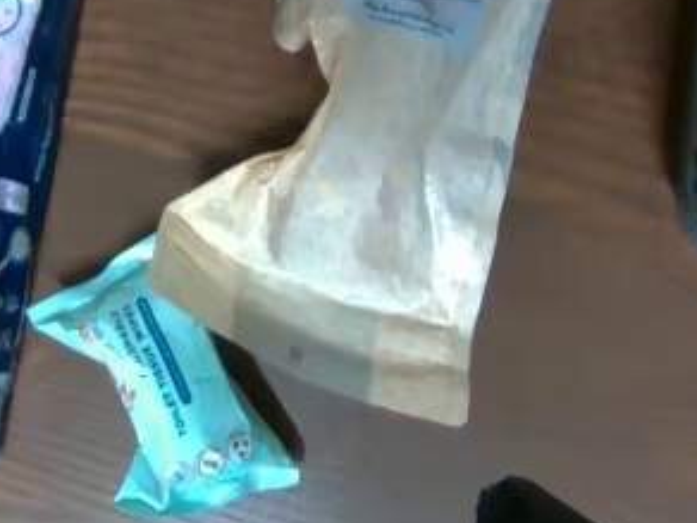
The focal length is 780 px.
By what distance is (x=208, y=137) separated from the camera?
37.8 cm

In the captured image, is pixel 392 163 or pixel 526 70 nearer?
pixel 392 163

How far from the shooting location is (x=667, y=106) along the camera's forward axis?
388 millimetres

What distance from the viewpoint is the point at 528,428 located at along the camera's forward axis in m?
0.38

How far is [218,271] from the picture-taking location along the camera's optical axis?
12.92 inches

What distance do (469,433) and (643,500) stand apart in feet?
0.26

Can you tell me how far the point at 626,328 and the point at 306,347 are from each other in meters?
0.15

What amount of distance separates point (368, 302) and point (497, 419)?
0.08 m

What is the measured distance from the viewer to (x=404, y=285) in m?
0.37

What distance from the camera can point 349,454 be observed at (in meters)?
0.37

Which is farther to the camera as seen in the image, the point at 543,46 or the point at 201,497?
the point at 543,46

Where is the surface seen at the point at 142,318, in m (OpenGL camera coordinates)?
(-0.089, -0.025, -0.323)

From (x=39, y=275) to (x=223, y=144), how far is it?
113mm

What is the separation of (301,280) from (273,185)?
1.82 inches

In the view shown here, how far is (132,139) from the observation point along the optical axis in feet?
1.23

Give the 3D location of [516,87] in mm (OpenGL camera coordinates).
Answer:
(76, 82, -381)

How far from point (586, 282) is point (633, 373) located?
45 mm

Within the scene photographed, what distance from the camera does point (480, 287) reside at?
1.233ft

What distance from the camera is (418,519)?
0.37 metres

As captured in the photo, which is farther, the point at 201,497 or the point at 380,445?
the point at 380,445

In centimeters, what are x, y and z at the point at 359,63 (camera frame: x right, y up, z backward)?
(0.3, 8.4, -33.2)
